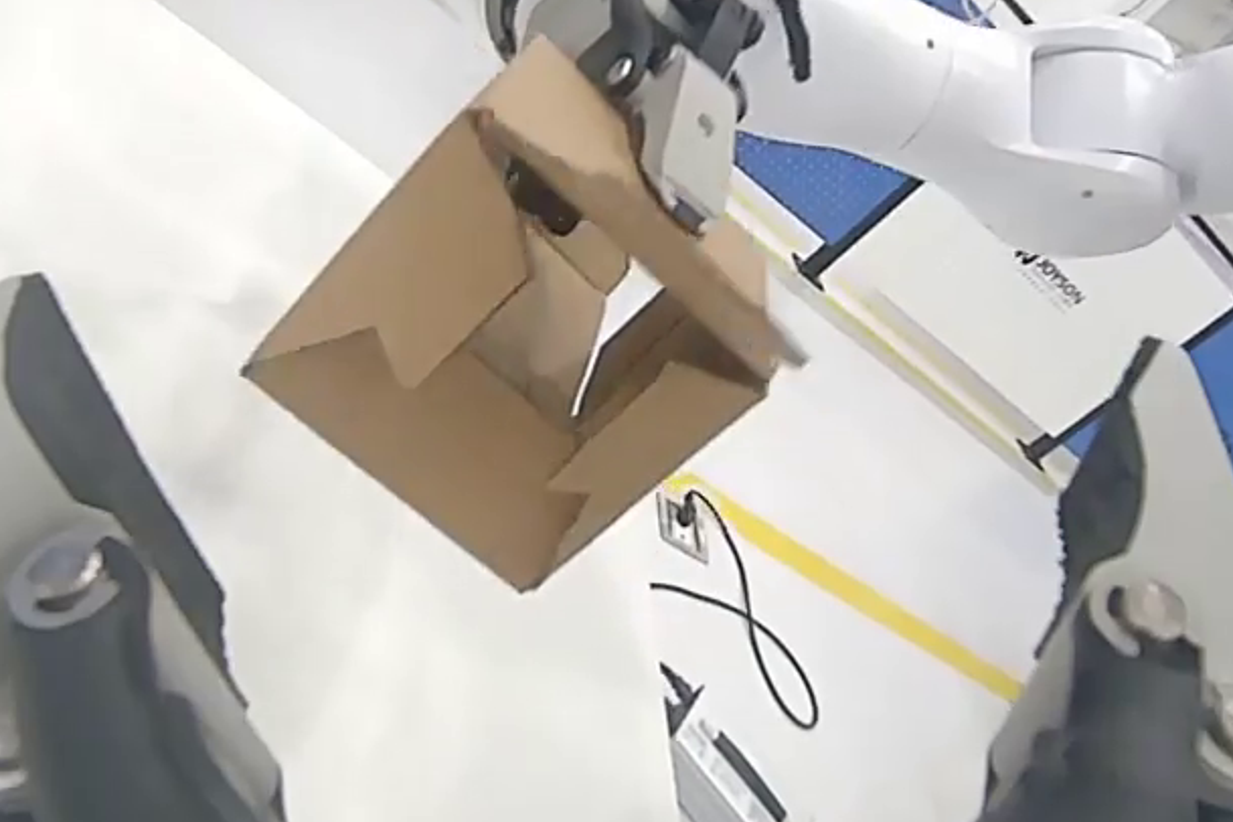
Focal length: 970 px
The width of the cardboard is 7.9 centimetres.
